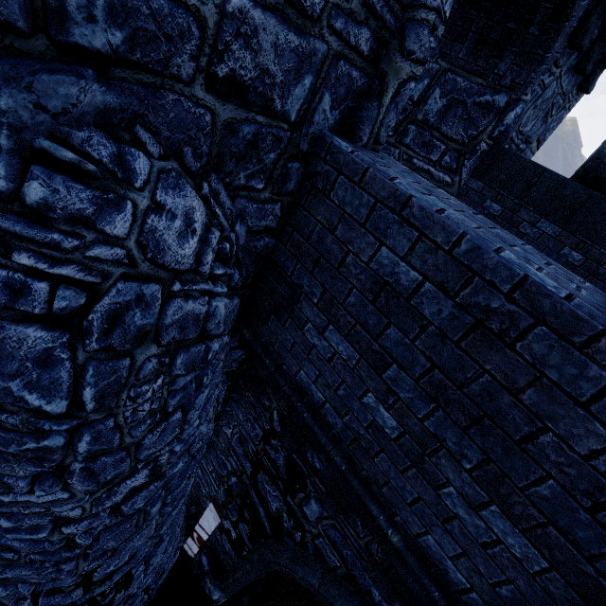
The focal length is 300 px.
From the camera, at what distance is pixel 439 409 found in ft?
7.86

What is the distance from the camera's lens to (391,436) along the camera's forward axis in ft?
9.07

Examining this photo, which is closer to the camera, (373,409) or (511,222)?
(373,409)

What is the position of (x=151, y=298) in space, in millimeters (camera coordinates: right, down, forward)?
(-1071, -30, 2135)

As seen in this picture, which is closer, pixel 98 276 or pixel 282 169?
pixel 98 276

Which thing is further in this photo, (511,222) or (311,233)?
(511,222)

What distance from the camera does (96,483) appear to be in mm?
2717

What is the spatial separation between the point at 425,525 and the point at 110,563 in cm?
417

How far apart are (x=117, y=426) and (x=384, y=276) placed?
2.52 metres

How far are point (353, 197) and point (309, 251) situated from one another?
72cm

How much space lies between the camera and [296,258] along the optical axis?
10.6 ft

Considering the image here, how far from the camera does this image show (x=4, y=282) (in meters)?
1.76

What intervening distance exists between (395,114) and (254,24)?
5.12 ft

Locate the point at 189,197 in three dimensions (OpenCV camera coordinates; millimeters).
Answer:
(-807, -753, 2160)

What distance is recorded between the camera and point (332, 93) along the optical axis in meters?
2.55

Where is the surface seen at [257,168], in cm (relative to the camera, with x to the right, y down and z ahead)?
(-39, -116, 260)

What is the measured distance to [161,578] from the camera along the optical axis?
7.21 metres

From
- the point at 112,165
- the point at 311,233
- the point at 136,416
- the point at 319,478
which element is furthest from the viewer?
the point at 319,478

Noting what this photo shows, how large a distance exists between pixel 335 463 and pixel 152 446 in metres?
1.88

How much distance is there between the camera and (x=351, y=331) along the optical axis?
2.88 metres

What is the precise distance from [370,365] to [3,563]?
177 inches

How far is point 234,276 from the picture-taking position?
308 centimetres

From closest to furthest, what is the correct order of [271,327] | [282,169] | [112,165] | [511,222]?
[112,165] < [282,169] < [271,327] < [511,222]
